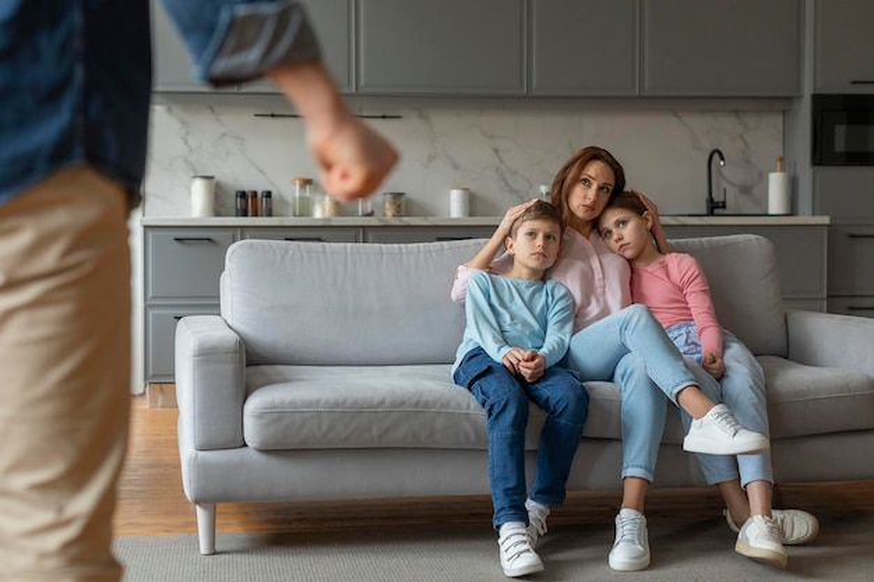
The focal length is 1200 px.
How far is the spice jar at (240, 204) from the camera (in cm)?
556.2
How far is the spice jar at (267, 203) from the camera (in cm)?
555.9
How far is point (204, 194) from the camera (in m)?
5.535
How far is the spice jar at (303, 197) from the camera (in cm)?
566.4
